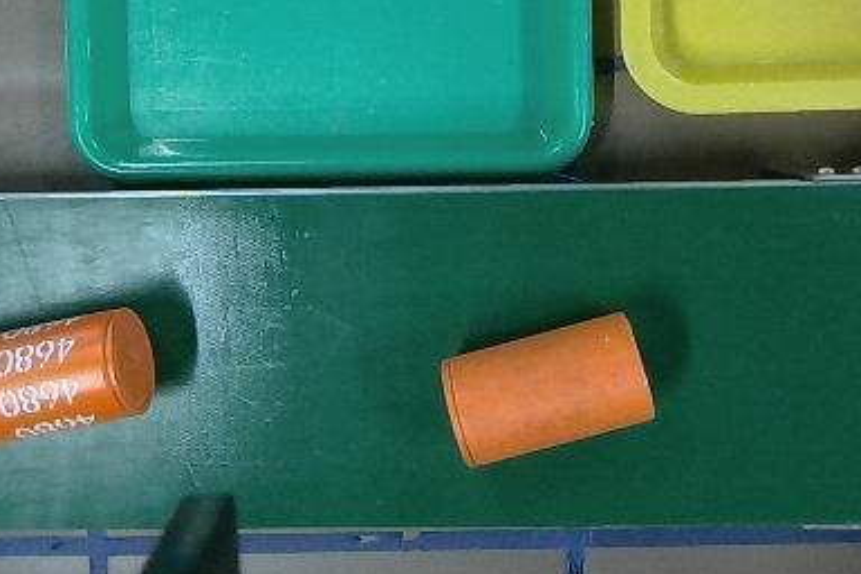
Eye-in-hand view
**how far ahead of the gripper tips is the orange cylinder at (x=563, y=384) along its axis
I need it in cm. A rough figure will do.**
27 centimetres.

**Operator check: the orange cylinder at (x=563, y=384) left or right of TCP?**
Confirmed: right.

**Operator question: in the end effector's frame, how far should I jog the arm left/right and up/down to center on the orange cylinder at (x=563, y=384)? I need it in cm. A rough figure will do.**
Move the gripper 3 centimetres right and 7 centimetres down.

